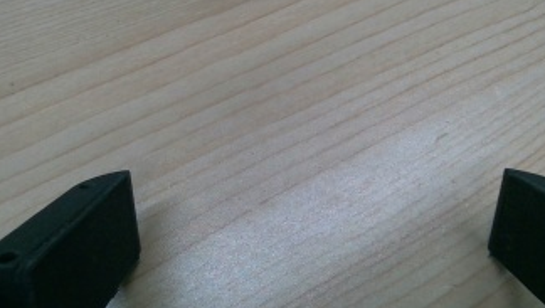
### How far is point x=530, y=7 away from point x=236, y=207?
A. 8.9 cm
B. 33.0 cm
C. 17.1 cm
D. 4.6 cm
C

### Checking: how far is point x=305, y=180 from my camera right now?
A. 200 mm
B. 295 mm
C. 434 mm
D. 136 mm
D

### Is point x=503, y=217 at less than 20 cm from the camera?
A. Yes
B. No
A

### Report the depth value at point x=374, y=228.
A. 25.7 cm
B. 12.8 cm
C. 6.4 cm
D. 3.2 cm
B

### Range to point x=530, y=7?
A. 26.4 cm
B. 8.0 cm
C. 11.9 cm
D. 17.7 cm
D

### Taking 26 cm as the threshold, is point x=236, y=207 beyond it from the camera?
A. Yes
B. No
B

